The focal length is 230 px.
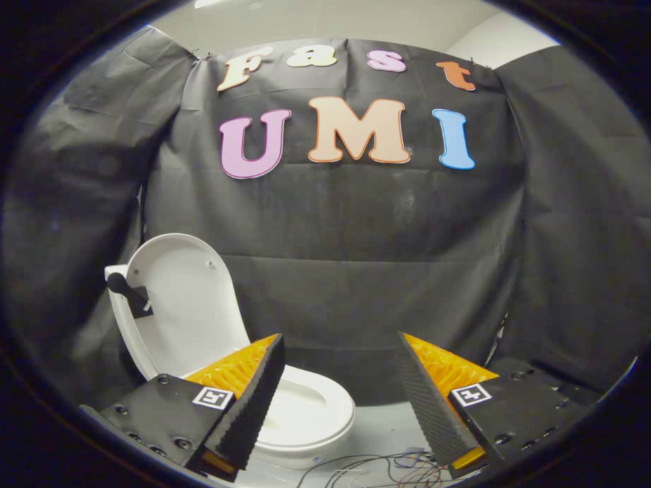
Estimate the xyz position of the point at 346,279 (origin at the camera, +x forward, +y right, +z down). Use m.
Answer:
(0.759, 0.070, 0.137)

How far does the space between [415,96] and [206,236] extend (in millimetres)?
998

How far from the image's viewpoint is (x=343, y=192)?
731mm

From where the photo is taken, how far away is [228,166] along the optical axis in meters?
0.766

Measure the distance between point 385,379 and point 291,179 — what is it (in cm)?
92.3

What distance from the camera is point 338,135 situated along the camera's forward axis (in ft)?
2.303

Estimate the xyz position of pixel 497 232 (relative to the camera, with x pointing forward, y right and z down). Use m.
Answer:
(0.684, 0.637, -0.054)

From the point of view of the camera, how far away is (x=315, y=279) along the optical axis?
0.768 m

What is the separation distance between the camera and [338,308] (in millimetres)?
762

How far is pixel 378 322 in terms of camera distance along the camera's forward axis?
0.749 m

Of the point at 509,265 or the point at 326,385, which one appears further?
the point at 509,265

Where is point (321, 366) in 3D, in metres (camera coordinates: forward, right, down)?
(0.763, -0.022, 0.532)

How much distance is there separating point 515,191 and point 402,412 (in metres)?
1.090

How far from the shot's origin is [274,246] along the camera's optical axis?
0.781 meters

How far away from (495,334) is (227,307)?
985 millimetres

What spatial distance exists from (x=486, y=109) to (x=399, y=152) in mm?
539

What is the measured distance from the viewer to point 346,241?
75.5 cm

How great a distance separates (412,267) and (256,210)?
0.585 metres

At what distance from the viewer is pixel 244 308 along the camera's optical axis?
788 millimetres

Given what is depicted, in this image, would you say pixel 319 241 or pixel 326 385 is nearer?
pixel 326 385
